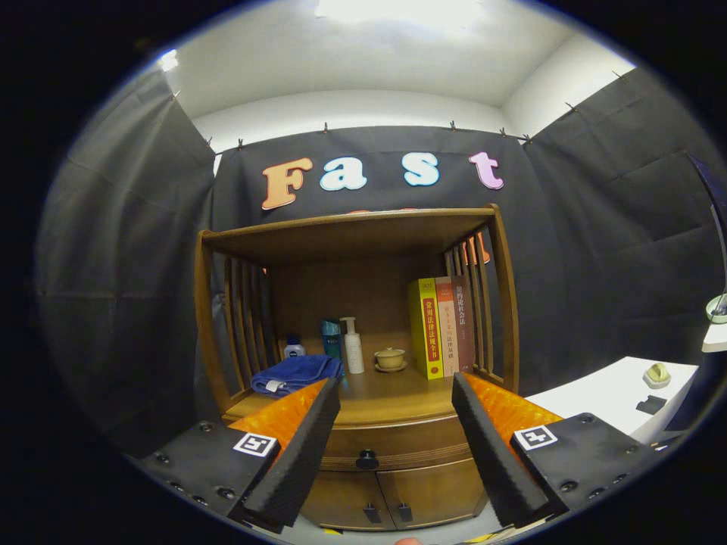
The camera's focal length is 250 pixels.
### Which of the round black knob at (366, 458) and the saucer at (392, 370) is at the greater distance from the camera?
The saucer.

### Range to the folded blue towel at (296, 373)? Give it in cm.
Close to 49.0 cm.

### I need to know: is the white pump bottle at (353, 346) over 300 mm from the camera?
yes

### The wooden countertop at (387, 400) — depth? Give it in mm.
It's 430 mm away.

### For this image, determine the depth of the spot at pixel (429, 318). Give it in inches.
About 21.5 in from the camera.

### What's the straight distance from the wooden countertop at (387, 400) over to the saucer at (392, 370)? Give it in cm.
About 19.1 cm.

